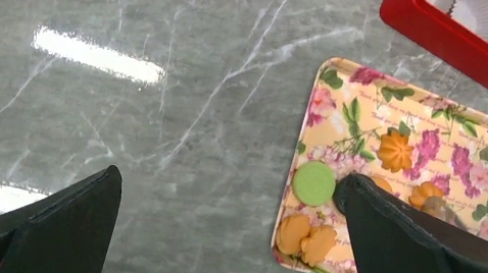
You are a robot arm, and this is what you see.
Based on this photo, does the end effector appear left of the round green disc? Yes.
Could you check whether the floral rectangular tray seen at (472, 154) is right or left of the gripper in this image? right
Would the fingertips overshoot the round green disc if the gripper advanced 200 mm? Yes.
